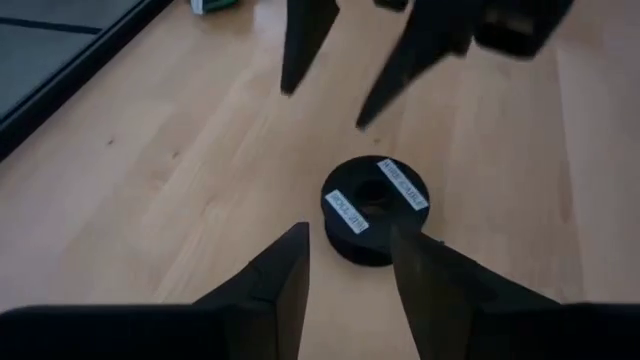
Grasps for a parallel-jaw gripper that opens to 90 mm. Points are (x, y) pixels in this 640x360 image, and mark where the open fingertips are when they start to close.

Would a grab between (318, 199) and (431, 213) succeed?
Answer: Yes

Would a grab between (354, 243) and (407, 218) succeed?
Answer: No

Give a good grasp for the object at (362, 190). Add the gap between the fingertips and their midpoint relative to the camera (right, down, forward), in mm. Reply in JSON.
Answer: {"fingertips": [[309, 209], [438, 222]], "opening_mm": 88, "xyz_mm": [34, 22, 222]}

